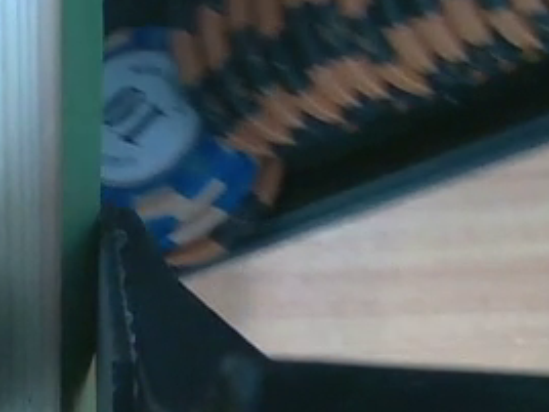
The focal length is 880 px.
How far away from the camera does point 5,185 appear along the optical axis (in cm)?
10.9

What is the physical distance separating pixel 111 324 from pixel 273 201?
6.9 centimetres

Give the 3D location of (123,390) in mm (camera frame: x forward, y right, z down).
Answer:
(74, -13, 15)

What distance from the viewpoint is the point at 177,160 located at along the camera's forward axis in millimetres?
154

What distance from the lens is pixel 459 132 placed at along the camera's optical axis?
158 millimetres

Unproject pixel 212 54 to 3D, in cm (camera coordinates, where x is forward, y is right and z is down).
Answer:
(14.4, -1.0, -2.5)

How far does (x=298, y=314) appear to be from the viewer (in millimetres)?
207

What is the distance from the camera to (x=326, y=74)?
146mm

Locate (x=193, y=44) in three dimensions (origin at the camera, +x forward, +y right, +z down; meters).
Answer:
(0.144, -0.013, -0.026)

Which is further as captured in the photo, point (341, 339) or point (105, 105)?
point (341, 339)

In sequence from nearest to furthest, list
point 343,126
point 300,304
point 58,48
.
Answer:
point 58,48 → point 343,126 → point 300,304

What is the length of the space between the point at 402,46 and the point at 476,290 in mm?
78

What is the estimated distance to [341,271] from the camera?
8.02 inches

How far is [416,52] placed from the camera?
14.6cm

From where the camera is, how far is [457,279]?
20.6 cm

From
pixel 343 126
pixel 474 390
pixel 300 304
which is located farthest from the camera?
pixel 300 304

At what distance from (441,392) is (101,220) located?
0.096 metres

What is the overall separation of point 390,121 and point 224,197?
31 millimetres

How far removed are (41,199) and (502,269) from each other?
12.2 centimetres

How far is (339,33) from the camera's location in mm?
143

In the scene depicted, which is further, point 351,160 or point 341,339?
point 341,339
